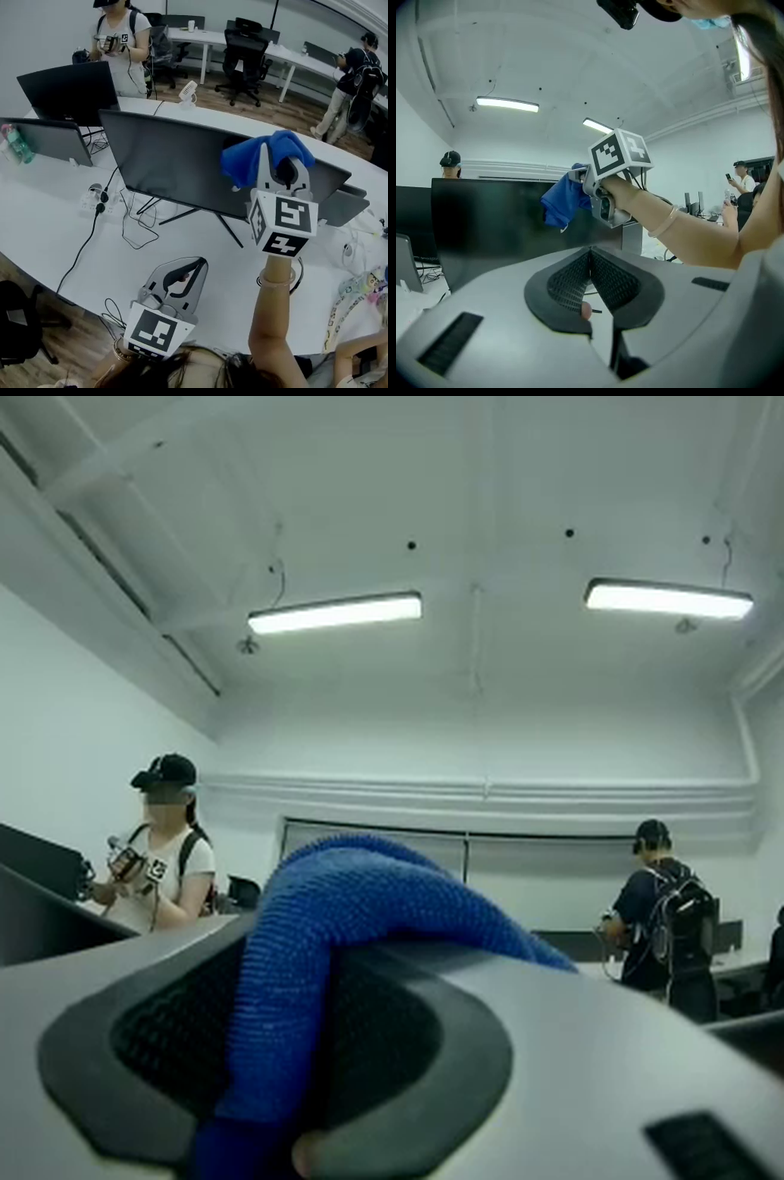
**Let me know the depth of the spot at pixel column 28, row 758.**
approx. 1.46 meters

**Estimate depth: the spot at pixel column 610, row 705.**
approx. 3.06 meters

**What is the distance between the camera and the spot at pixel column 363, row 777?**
approx. 2.99 meters

